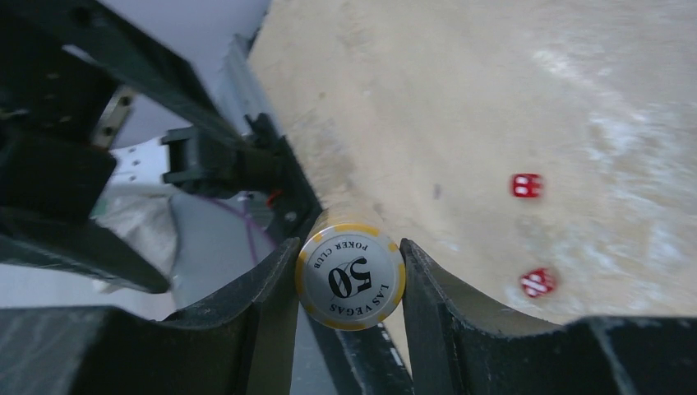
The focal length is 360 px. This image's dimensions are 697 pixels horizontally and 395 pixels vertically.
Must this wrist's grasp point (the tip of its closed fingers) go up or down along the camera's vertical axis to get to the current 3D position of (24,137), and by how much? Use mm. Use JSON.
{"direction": "up", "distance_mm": 57}

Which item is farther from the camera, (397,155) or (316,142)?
(316,142)

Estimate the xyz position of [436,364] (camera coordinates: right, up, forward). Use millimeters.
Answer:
(21, -41, 90)

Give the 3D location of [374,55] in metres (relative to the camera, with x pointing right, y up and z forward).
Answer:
(0.021, 0.163, 0.396)

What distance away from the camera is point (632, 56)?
0.745ft

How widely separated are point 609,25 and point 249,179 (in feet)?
1.317

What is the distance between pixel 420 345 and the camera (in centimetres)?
11.2

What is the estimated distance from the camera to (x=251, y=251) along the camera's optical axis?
1.922 feet

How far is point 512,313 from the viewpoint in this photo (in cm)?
7.6

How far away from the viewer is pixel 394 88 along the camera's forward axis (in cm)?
37.5

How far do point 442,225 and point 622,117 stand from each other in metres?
0.157

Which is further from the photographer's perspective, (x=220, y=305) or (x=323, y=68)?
(x=323, y=68)

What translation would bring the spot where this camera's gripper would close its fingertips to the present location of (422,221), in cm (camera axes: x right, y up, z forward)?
(6.7, 0.7, 19.8)

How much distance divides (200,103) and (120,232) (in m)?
0.748

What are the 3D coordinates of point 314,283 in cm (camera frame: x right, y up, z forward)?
(-1.4, -2.9, 12.7)

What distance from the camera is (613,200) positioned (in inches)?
9.21

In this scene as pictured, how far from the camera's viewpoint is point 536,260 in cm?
26.9

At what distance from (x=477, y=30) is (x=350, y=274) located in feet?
0.893

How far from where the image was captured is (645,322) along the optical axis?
0.033 m

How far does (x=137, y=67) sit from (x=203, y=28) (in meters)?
0.544

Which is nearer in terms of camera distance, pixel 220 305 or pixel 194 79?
pixel 220 305

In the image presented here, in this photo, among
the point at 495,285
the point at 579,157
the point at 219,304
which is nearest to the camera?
the point at 219,304

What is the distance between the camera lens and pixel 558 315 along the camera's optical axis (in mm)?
257

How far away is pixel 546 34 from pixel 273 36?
422mm

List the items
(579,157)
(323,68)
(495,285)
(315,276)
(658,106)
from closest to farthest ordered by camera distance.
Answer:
(315,276), (658,106), (579,157), (495,285), (323,68)

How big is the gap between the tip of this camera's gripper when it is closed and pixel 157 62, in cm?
13.2

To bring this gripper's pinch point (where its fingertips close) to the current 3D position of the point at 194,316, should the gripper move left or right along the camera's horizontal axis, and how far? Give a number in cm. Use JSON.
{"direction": "left", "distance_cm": 3.0}
